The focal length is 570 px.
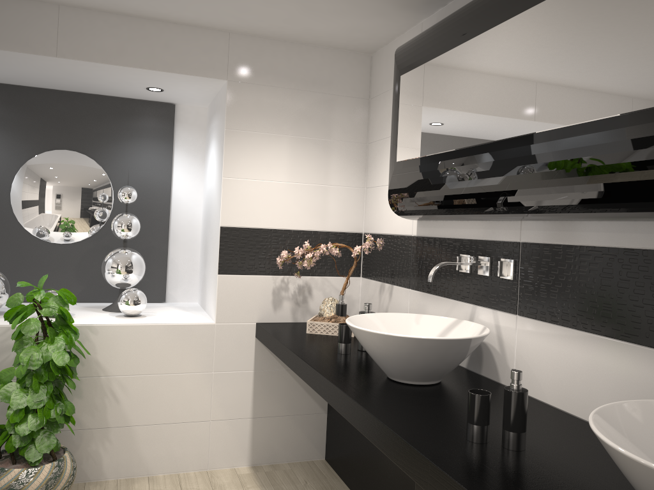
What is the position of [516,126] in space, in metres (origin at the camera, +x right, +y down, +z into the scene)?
(0.60, -0.32, 1.79)

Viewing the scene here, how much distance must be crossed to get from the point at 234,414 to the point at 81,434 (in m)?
0.82

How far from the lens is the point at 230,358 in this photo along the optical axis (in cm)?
328

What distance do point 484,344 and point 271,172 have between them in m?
1.63

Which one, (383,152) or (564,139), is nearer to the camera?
(564,139)

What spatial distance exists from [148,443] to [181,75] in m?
2.06

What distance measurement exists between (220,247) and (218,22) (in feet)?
4.11

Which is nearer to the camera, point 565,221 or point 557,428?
point 557,428

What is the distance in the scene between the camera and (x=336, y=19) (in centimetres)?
299

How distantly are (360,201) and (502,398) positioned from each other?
1764mm

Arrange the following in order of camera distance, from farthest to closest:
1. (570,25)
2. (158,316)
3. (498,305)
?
1. (158,316)
2. (498,305)
3. (570,25)

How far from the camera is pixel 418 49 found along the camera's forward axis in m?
2.46

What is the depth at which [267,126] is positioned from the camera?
3338mm

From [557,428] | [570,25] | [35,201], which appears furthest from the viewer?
[35,201]

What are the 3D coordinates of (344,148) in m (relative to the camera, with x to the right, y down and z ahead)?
(0.11, -0.48, 3.50)

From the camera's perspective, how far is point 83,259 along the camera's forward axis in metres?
3.76

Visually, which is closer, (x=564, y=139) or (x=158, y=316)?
(x=564, y=139)

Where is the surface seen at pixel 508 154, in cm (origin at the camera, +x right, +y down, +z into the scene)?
(59, -23, 183)

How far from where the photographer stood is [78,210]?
146 inches

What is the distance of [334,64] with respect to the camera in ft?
11.4

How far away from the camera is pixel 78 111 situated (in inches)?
147

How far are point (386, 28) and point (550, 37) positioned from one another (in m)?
1.56

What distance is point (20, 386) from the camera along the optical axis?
2.64 meters
